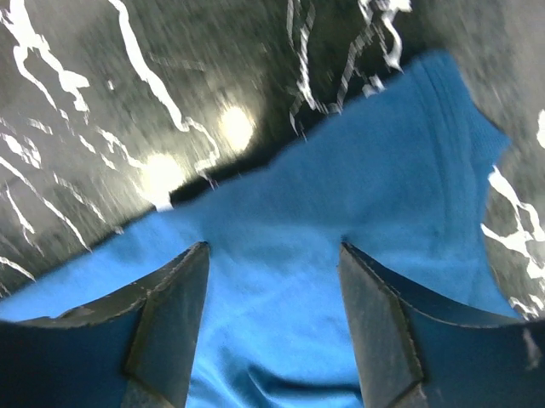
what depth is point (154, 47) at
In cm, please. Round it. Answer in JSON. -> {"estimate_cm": 13}
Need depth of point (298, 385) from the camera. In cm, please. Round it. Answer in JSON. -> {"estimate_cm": 22}
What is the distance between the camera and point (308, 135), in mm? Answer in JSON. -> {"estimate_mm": 141}
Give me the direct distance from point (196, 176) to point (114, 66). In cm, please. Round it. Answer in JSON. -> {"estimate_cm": 6}
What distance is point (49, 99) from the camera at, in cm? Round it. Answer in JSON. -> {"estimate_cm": 15}
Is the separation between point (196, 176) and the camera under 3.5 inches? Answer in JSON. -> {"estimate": false}
